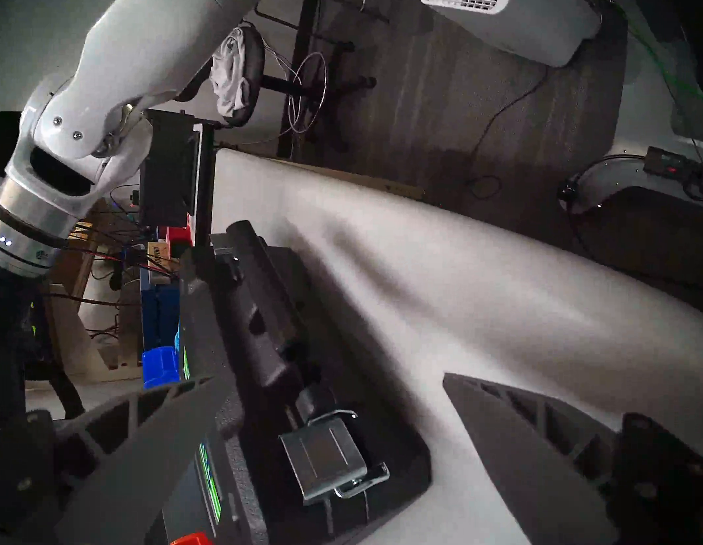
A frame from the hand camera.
(1) Is the point at (186, 488) nearer to the camera than the point at (497, 432), or the other way round?
A: the point at (186, 488)
B: the point at (497, 432)
Solution: B
(2) between the point at (563, 39) and the point at (117, 422) which is further from camera
A: the point at (117, 422)
B: the point at (563, 39)
Solution: B
(3) Is the point at (373, 329) nearer the camera than the point at (181, 452), or is it the reverse?
A: the point at (181, 452)
B: the point at (373, 329)
Solution: A
(4) What's the camera's distance to the point at (457, 187)?
A: 121.8 centimeters
B: 62.5 centimeters
Solution: A
